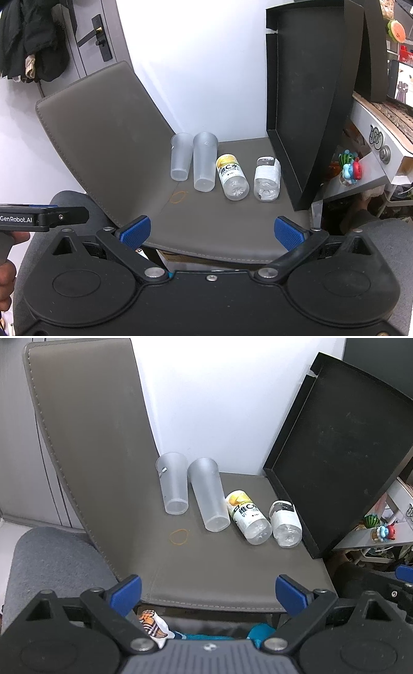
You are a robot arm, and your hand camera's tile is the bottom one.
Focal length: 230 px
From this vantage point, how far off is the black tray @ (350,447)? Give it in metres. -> approximately 0.397 metres
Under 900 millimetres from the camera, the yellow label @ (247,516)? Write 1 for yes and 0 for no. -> 1
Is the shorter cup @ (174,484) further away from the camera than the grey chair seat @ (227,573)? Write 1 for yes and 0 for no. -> 1
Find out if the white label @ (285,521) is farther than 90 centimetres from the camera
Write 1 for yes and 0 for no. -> 0
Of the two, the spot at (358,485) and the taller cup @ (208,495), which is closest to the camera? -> the spot at (358,485)
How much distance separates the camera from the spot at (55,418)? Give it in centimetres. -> approximately 19.4 centimetres
